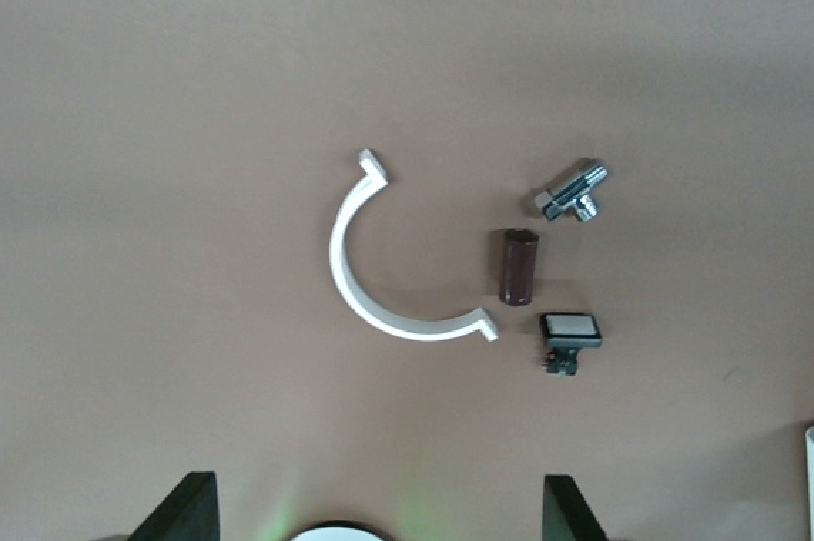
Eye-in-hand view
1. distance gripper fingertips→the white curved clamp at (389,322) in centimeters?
34.1 centimeters
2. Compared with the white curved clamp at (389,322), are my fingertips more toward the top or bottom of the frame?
bottom
